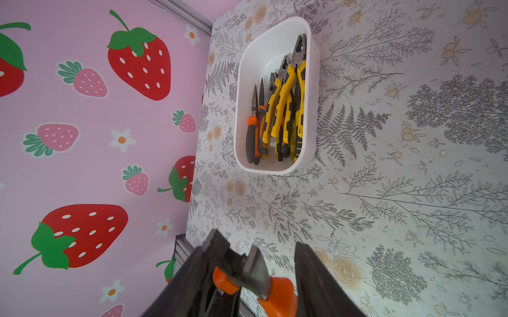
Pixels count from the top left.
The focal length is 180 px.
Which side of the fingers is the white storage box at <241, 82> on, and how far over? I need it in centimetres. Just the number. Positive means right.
-2.1
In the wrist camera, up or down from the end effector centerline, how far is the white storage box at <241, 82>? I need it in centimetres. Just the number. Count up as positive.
4.9
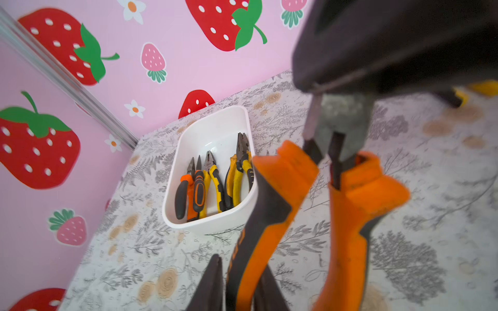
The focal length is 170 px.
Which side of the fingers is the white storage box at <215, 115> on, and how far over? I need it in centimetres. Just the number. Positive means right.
-6.0
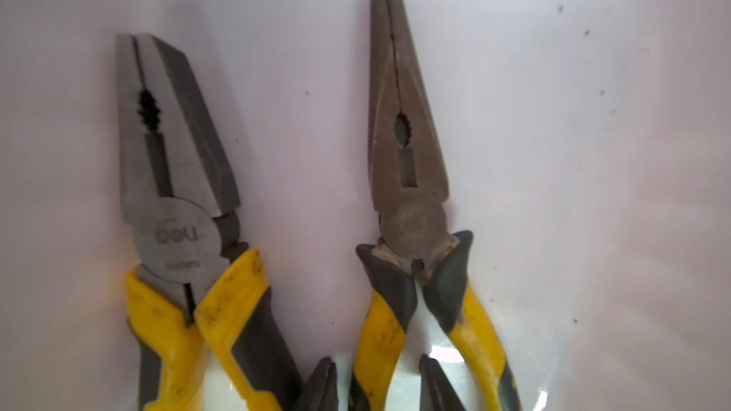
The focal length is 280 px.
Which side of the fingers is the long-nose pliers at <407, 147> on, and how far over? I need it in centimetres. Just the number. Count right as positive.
0.5
